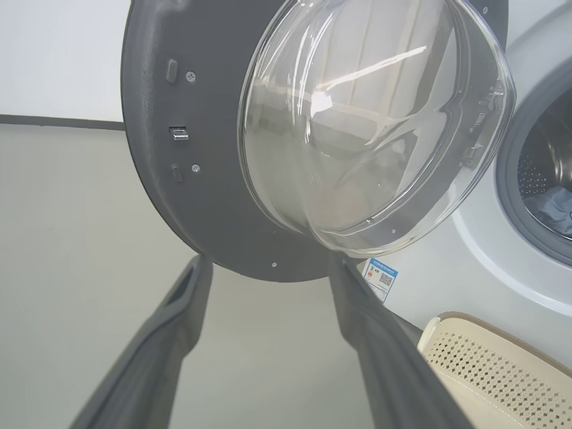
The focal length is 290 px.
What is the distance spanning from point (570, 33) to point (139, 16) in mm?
501

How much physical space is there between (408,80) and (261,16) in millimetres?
128

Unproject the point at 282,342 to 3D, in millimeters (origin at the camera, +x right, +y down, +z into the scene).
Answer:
(-6, 257, 582)

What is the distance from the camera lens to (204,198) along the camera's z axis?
0.27 m

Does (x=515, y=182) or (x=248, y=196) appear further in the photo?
(x=515, y=182)

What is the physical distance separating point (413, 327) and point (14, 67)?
1828 millimetres

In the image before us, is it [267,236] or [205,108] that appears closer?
[205,108]

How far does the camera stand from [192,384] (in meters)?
0.48

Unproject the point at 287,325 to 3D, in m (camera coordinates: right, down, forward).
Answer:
(0.003, 0.236, 0.618)

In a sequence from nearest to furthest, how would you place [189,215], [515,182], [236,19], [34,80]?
[236,19] → [189,215] → [515,182] → [34,80]

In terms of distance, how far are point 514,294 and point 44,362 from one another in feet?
2.64

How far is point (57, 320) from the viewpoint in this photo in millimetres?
533

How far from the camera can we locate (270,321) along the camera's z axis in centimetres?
61.9

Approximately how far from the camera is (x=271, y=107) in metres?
0.23

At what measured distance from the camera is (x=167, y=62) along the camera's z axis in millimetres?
199

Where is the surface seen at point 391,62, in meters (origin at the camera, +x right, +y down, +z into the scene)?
(0.083, -0.119, 0.225)

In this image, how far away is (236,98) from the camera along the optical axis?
23.3 centimetres

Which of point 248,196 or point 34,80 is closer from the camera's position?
point 248,196

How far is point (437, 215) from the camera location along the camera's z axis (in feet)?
1.14

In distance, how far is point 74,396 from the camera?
0.43 meters

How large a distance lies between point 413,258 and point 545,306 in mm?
213

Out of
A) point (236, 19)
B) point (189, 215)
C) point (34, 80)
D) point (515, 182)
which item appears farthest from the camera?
point (34, 80)

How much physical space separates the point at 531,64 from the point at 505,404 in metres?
0.58
